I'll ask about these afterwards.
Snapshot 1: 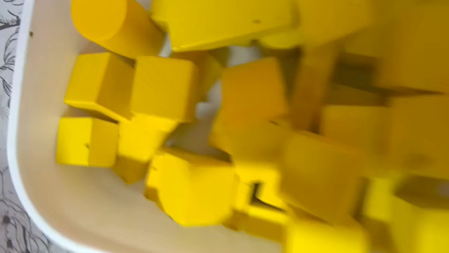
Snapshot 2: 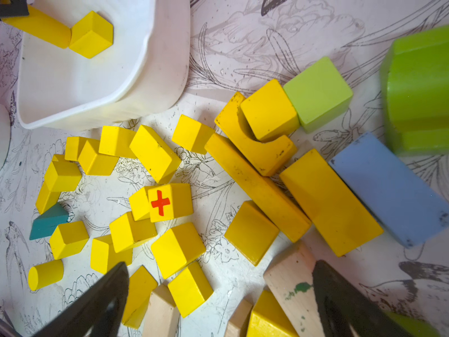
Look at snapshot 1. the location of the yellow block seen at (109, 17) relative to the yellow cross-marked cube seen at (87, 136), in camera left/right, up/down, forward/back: 0.7 inches to the right, 2.1 inches up and 1.0 inches back
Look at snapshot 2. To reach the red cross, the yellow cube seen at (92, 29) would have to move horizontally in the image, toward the right.
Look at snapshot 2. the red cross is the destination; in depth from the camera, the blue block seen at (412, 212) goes farther
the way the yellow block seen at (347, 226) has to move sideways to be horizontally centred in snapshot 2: left.
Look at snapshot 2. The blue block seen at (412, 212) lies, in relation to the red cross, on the right side of it in the image.
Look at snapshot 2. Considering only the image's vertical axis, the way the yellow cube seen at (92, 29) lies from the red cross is up.
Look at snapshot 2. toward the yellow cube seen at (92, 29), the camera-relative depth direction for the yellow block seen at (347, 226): farther
